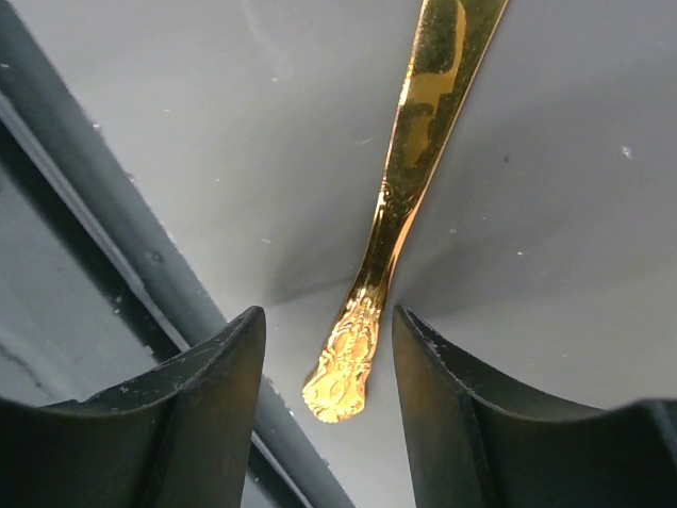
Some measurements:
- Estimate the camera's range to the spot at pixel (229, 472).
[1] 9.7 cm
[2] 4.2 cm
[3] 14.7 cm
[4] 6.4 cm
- [1] 9.7 cm
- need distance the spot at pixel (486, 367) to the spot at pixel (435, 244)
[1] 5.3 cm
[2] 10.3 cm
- [1] 5.3 cm
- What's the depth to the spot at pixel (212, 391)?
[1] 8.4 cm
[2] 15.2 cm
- [1] 8.4 cm
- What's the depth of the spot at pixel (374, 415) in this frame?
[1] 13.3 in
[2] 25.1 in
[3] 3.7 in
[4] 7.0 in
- [4] 7.0 in
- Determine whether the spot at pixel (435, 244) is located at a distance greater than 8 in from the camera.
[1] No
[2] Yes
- [1] No
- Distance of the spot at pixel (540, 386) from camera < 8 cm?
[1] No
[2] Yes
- [1] No
